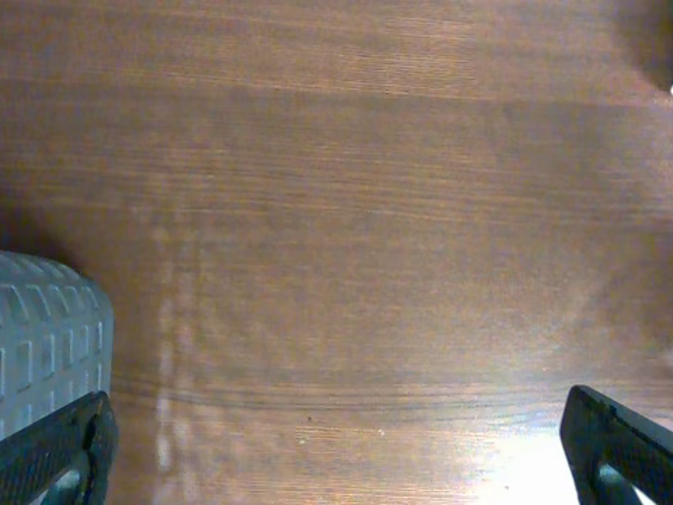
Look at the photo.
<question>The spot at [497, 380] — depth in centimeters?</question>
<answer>about 37.8 centimetres</answer>
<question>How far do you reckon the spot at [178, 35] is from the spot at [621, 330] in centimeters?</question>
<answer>about 45.2 centimetres</answer>
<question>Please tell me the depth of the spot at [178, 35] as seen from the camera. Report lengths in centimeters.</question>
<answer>about 38.8 centimetres</answer>
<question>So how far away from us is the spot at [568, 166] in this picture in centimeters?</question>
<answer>about 38.4 centimetres</answer>
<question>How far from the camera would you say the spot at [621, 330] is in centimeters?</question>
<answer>about 37.9 centimetres</answer>
